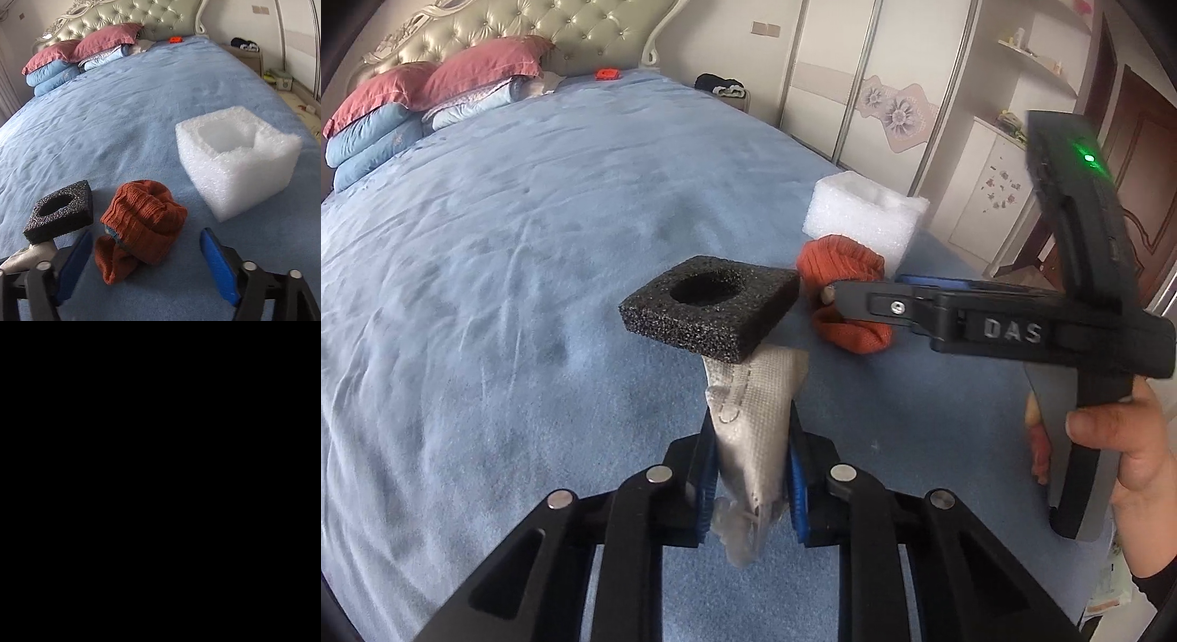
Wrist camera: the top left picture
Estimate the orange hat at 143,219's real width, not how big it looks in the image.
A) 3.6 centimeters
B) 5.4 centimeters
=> B
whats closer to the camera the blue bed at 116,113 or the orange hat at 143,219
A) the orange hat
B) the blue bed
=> A
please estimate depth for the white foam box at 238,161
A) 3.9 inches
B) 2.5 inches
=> A
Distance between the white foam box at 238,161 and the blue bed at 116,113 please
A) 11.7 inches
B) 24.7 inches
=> A
